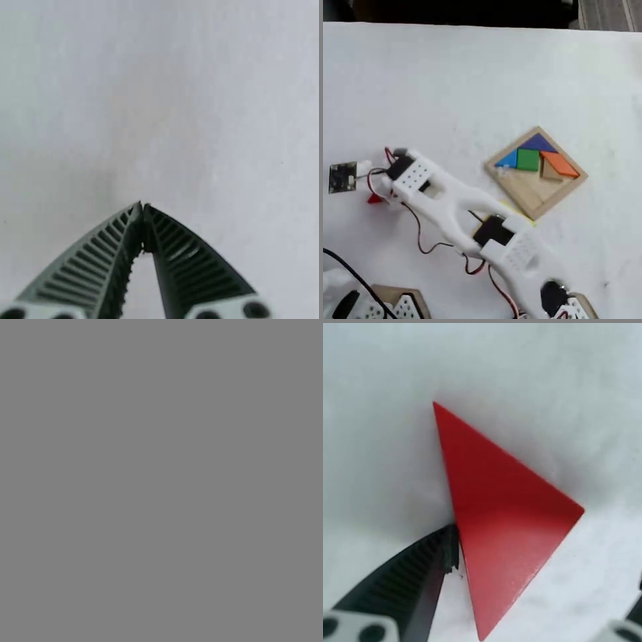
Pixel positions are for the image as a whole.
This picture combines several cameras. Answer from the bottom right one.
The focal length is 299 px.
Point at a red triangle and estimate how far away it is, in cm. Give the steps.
Position in the image: (499, 522)
Edge pixels: (456, 521), (571, 499)
Size in the image = √((571 - 456)² + (521 - 499)²) = 117 px
Real size ≈ 4.4 cm
Distance = focal length · real size / size in the image = 299 · 4.4 / 117 = 11.2 cm
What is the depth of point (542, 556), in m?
0.12
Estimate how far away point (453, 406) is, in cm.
10.4
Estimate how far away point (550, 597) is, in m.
0.14
